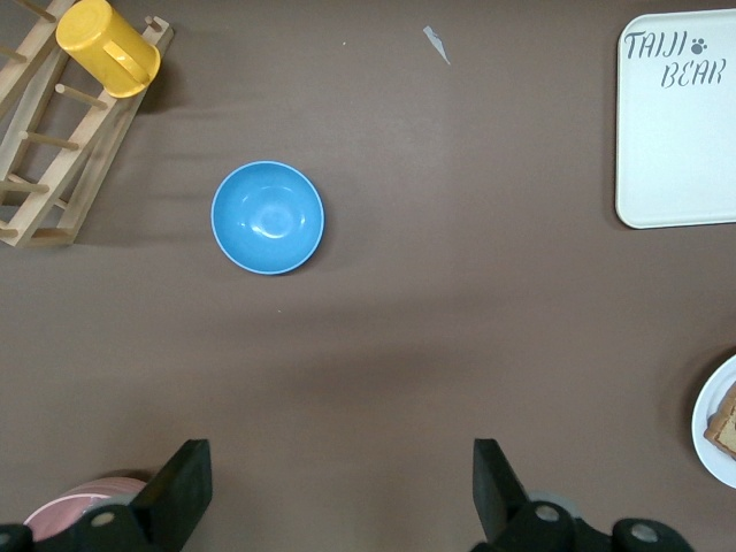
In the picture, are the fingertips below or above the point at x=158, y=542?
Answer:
above
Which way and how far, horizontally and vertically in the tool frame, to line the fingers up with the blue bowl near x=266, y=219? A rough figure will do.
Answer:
left: 13 centimetres, up: 11 centimetres
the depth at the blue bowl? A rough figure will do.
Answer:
about 57 centimetres
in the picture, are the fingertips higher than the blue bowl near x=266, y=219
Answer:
no
